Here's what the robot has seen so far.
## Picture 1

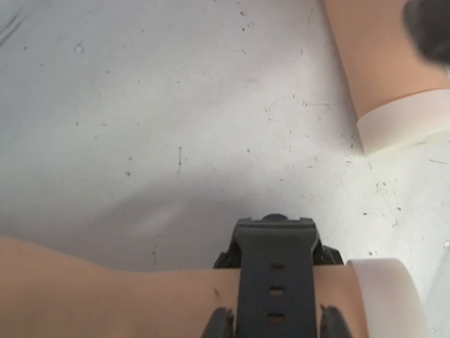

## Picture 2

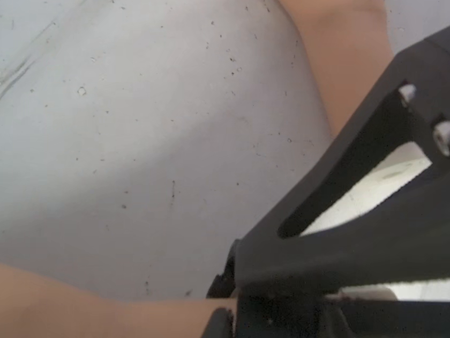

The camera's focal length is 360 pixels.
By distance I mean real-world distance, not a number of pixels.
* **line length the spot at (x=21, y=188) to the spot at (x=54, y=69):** 5.7 cm
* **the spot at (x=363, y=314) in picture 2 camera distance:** 9.8 cm
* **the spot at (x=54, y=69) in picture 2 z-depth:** 19.4 cm
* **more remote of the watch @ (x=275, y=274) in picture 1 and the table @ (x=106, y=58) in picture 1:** The table
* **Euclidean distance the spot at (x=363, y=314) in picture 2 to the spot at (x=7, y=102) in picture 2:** 17.9 cm
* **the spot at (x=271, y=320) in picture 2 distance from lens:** 9.6 cm
